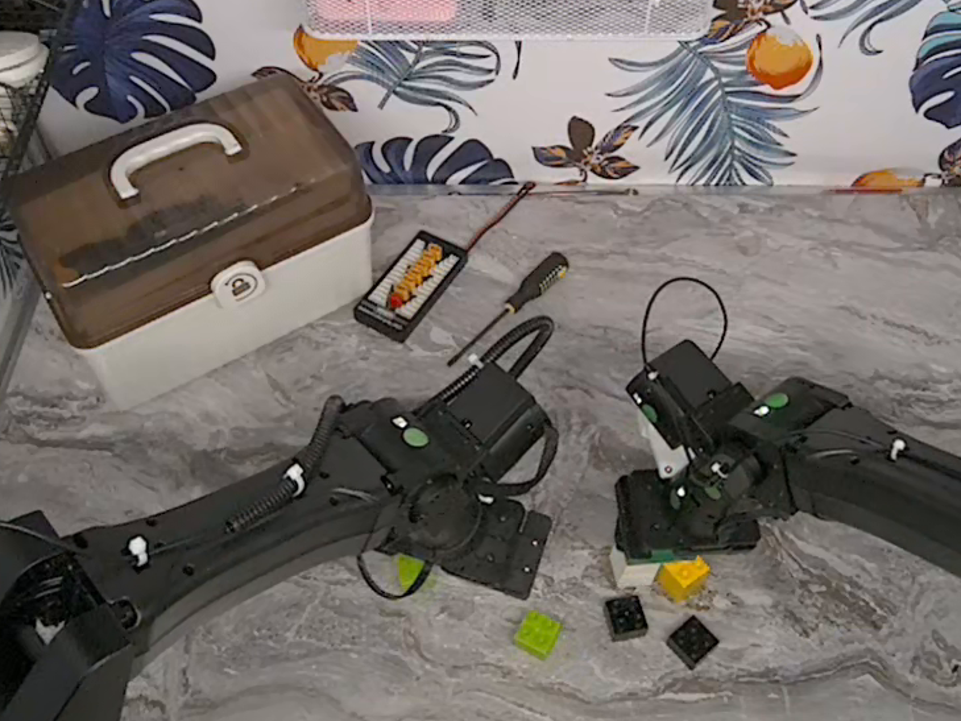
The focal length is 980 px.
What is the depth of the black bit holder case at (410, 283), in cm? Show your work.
Endpoints: (377, 328), (444, 238)
True span ≈ 13.4 cm
Span in the image = √((444 - 377)² + (328 - 238)²) = 112 px
Depth = focal length · true span / span in the image = 980 · 13.4 / 112 = 117.2 cm
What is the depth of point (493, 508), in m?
0.759
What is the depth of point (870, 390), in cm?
105.2
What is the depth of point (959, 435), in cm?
101.8
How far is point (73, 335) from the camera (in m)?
0.921
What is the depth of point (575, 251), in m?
1.175
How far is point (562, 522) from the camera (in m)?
0.955
